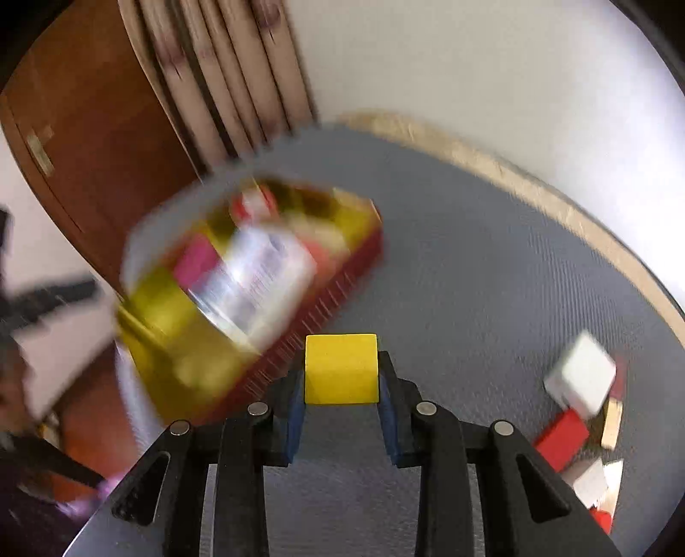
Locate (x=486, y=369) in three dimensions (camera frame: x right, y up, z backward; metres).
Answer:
(0.103, -0.056, -0.162)

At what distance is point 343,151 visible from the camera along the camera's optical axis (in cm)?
38.2

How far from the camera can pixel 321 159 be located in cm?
37.6

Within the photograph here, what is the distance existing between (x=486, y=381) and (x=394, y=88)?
53.8 centimetres

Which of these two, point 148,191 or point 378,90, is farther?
point 148,191

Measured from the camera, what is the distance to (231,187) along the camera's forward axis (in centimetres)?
37.6

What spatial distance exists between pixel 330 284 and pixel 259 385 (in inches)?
3.47

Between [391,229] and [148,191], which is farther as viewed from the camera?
[148,191]

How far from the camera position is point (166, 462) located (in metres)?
0.049

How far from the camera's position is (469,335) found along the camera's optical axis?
17.9cm

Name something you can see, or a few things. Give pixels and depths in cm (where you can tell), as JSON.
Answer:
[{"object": "grey mesh mat", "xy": [492, 300]}, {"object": "tray", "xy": [334, 291], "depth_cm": 19.7}, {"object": "white cube", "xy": [585, 379]}, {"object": "yellow block", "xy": [341, 369], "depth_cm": 9.9}, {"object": "red block", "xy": [561, 437]}]

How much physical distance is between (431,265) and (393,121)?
14.21 inches

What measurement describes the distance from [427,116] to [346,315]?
16.91 inches

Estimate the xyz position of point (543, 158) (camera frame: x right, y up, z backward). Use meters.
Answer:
(0.293, 0.192, -0.262)

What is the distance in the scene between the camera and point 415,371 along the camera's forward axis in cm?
17.2

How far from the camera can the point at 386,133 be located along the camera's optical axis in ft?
1.327

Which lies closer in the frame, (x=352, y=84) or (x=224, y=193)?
(x=224, y=193)

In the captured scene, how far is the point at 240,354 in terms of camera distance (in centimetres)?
20.2
